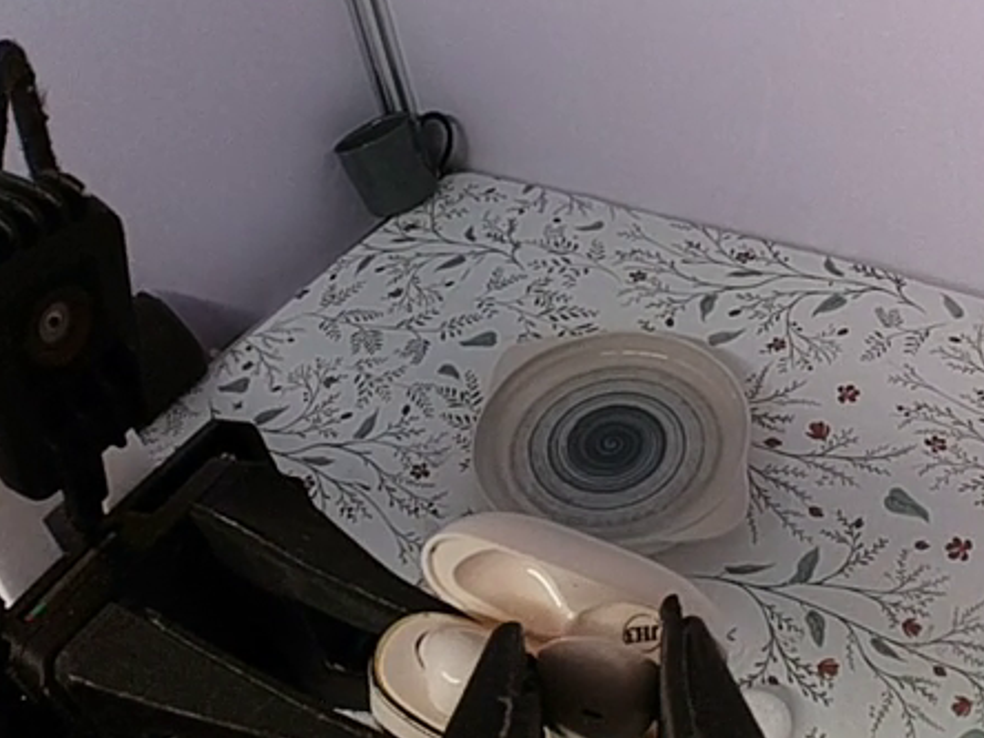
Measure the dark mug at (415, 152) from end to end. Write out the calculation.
Physical size: about 12.1 cm
Endpoints: (354, 183), (453, 134)
Size in the image = sqrt((453 - 354)^2 + (183 - 134)^2) = 110 px
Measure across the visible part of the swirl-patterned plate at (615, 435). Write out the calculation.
Physical size: about 18.1 cm
Endpoints: (475, 441), (747, 441)
Size in the image = 747 - 475 = 272 px
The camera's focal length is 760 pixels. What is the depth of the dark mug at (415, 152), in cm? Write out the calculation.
Distance = focal length * physical size / size in the image = 760 * 12.1 / 110 = 83.6 cm
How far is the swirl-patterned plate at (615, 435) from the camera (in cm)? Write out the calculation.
Distance = focal length * physical size / size in the image = 760 * 18.1 / 272 = 50.6 cm
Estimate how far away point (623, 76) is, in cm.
64.3
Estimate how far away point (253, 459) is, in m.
0.16
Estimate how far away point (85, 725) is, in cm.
10.6
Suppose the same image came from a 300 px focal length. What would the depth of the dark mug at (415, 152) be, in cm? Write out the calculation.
Distance = focal length * physical size / size in the image = 300 * 12.1 / 110 = 33.0 cm
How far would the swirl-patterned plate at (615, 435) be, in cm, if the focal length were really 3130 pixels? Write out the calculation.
Distance = focal length * physical size / size in the image = 3130 * 18.1 / 272 = 208.3 cm
